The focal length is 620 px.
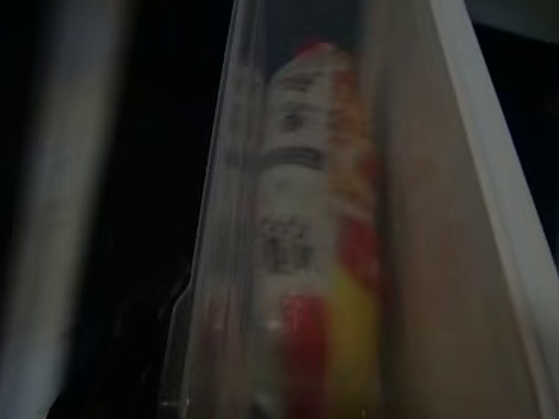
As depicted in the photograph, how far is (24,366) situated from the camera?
2.126ft

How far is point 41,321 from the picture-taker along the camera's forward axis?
0.655 meters

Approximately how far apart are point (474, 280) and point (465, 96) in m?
0.032

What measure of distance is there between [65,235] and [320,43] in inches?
22.45

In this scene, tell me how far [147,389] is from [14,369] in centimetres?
64.2

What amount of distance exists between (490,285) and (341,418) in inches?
0.94

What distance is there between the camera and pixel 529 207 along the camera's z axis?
0.079 meters

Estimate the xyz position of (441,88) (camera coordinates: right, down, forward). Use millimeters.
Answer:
(27, -20, 101)

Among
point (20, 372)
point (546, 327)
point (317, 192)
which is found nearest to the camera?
point (546, 327)

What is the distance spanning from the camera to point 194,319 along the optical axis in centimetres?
8.0

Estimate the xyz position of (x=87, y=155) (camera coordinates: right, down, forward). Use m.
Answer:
(-0.208, -0.060, 0.682)

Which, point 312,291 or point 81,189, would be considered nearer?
point 312,291

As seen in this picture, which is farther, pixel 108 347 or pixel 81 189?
pixel 81 189

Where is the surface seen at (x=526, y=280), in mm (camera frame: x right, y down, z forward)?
(29, 8, 71)

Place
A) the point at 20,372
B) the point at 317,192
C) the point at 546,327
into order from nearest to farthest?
the point at 546,327 → the point at 317,192 → the point at 20,372

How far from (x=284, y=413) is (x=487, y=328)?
0.026 metres

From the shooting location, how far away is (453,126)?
0.093 metres

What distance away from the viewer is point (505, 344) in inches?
2.72

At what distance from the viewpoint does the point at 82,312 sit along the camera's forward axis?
0.662 m

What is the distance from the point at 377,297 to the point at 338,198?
0.019m

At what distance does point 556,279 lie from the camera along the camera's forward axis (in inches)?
2.92

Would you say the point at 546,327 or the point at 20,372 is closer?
the point at 546,327

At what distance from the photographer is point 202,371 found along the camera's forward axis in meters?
0.075
